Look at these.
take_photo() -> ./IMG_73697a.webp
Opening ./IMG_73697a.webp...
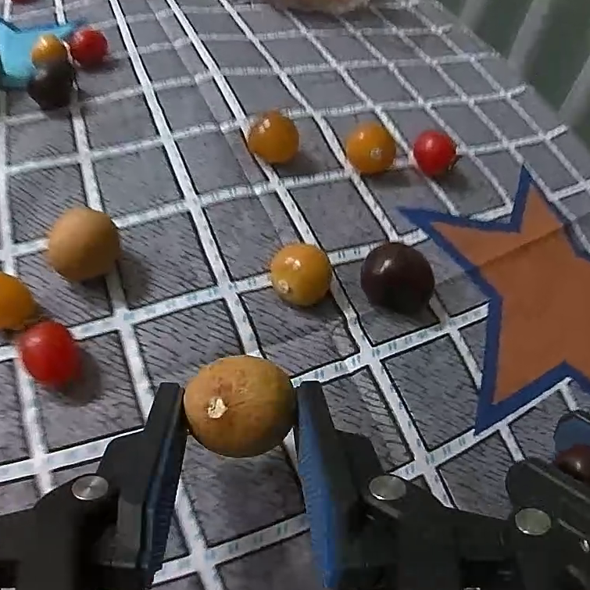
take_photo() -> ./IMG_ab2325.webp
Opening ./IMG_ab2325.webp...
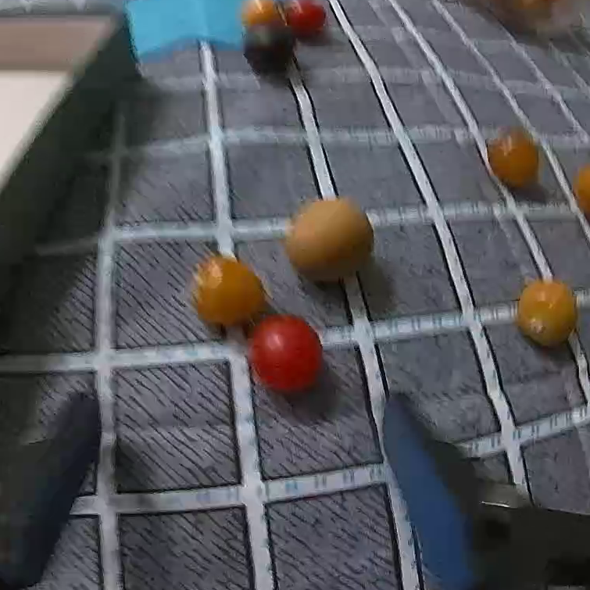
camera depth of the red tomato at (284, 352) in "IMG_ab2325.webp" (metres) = 0.12
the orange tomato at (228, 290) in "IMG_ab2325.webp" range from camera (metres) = 0.13
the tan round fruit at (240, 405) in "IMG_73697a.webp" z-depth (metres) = 0.11
